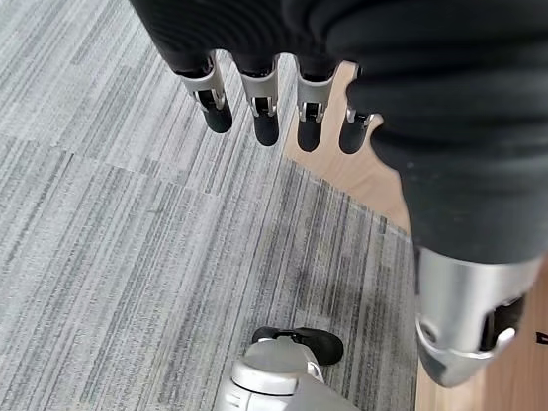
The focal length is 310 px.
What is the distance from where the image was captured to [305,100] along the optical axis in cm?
16.1

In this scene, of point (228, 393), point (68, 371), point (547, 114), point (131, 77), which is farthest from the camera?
point (131, 77)

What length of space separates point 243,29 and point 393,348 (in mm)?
722

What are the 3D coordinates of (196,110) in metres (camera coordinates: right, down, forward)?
(-0.187, -0.231, 0.773)

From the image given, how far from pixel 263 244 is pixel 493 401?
55.3 cm

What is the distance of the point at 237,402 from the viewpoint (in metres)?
0.256

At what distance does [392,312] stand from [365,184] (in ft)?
0.974

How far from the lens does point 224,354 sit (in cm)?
59.7

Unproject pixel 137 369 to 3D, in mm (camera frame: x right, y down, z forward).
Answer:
(-252, 302, 571)

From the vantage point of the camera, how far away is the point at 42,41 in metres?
0.784

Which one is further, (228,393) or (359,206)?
(359,206)

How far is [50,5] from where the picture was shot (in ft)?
2.703

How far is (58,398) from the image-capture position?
0.542 meters

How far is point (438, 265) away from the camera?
0.238 feet

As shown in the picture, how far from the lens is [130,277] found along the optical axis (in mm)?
624

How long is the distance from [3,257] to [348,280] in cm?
69.4

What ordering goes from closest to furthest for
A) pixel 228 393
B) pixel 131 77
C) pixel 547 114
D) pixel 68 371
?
1. pixel 547 114
2. pixel 228 393
3. pixel 68 371
4. pixel 131 77

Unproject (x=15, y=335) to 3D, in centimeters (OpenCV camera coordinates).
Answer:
(-46.9, 23.7, 57.2)

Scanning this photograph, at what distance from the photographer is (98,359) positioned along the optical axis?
0.570m

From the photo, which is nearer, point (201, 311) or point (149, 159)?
point (201, 311)

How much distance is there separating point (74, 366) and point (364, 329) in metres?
0.562

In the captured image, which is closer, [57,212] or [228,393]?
[228,393]

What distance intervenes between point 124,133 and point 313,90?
68.8cm
